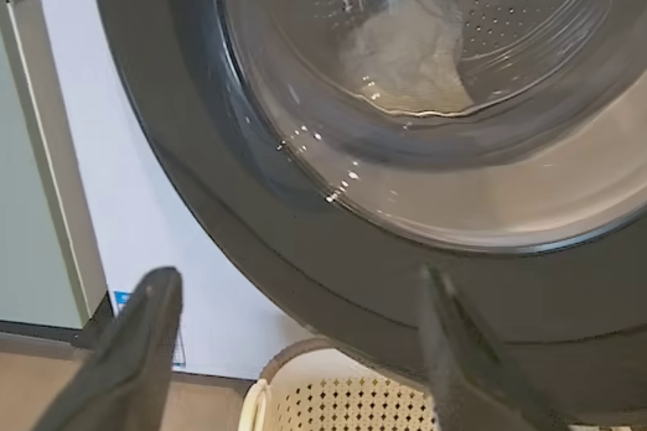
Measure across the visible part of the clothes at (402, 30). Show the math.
True size ~ 8.9 cm
Edges: (346, 37), (463, 24)
Size in pixels = sqrt((463 - 346)**2 + (37 - 24)**2) = 118 px
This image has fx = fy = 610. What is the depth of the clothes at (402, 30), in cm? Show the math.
Depth = focal length * true size / size in pixels = 610 * 8.9 / 118 = 46.0 cm
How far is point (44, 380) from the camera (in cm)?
76.7
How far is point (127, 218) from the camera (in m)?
0.581
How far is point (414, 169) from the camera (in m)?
0.497
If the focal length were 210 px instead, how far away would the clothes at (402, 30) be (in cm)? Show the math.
Depth = focal length * true size / size in pixels = 210 * 8.9 / 118 = 15.8 cm
